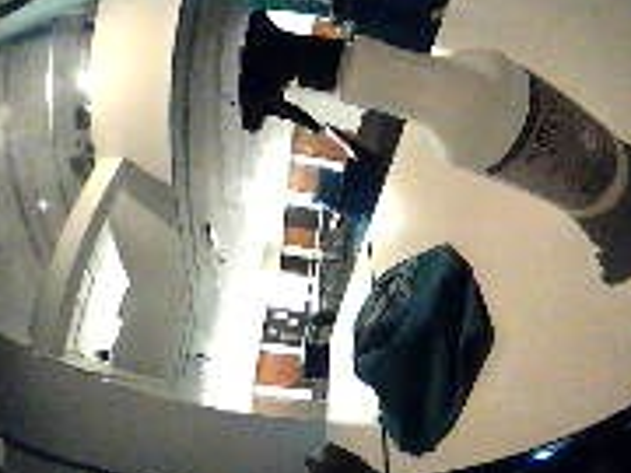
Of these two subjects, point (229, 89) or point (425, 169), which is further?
point (229, 89)

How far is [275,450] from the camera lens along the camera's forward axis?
5.234 ft

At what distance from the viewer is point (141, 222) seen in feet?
10.63

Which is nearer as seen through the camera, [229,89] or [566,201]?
[566,201]

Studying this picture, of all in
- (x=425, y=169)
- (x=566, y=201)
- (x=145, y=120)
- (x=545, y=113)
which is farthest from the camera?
(x=145, y=120)

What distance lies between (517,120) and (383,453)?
0.61 metres

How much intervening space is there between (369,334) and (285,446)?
1938 millimetres

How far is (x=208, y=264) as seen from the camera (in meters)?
3.90

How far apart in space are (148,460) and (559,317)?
8.240 feet

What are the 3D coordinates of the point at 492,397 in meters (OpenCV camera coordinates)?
(0.185, 0.166, 0.203)

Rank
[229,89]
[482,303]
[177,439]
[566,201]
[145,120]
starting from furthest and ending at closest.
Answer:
1. [229,89]
2. [145,120]
3. [177,439]
4. [482,303]
5. [566,201]

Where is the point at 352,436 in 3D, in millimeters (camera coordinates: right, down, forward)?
(98, 632, 680)

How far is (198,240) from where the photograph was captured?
3.73 m

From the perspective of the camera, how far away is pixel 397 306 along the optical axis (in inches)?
14.63

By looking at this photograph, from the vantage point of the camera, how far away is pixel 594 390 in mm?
99

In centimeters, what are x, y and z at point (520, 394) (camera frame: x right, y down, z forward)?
(19.0, 14.1, 16.9)

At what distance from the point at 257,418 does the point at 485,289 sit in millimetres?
2088

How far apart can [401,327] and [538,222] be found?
0.717 ft

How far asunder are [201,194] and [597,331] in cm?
423.9

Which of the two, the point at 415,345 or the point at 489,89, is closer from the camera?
the point at 489,89

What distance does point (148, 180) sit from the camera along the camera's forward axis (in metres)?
3.33

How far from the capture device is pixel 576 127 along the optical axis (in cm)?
11.0

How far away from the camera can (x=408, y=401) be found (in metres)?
0.29
